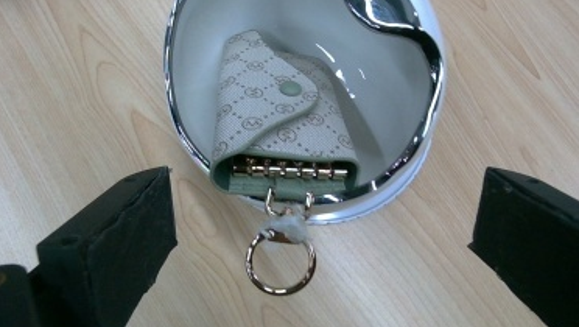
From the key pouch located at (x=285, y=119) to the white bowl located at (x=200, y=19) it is 3.1 inches.
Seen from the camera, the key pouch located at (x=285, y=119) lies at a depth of 5.6 inches.
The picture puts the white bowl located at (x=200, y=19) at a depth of 6.8 inches.
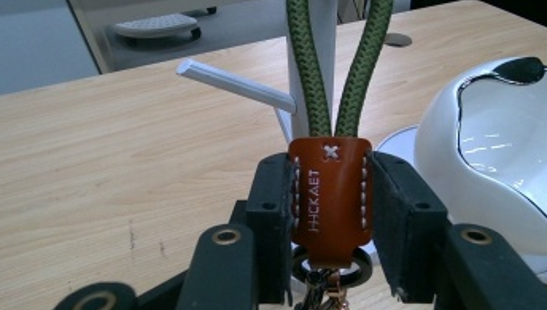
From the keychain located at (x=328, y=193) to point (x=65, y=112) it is 16.1 inches.
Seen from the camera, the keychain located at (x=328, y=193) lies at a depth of 3.7 inches.
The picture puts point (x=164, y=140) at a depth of 14.3 inches.
